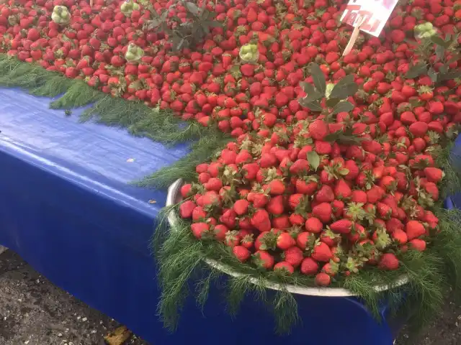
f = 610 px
Question: In terms of distance from the camera, does the green leaf @ <318, 77> exceed the point at <212, 89>? (yes/no)
Answer: no

Question: Could you tell me how far apart the green leaf @ <318, 77> and the round metal bowl @ <279, 287> really are? Use centimetres. A rough figure will do.
Answer: approximately 41 cm

Question: I want to know how far the point at <212, 89> is from the point at <181, 177>. Use centimetres. A rough figure will do.
Answer: approximately 33 cm

Question: How much distance separates the camera from the round metal bowl @ <279, 287>? Use centimetres. A rough figure will do.
Answer: approximately 105 cm

Question: Answer this for the image: the point at <181, 177> closer to the camera than the point at <15, 197>? (yes/no)
Answer: yes

Question: How far is the point at <197, 277> from me, looking through this camera? Use centimetres. A rough figure will do.
Answer: approximately 113 cm

Question: how far the point at <197, 277> from the point at <15, 197>
Use centimetres. A rough figure will do.
Answer: approximately 60 cm

